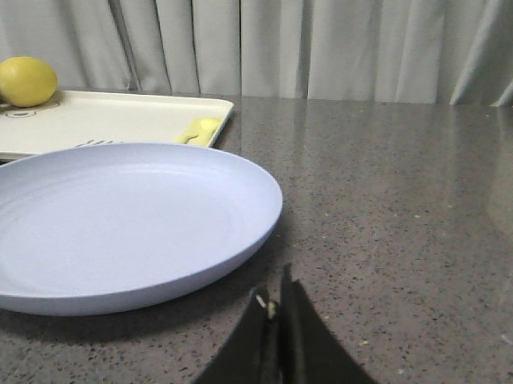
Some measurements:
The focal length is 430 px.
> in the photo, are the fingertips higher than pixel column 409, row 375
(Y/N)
Y
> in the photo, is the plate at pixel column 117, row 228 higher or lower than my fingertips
higher
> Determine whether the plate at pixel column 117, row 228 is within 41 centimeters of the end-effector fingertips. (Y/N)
Y
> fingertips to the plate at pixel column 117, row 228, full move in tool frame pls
11.5 centimeters to the left, 5.8 centimeters down, 19.0 centimeters forward
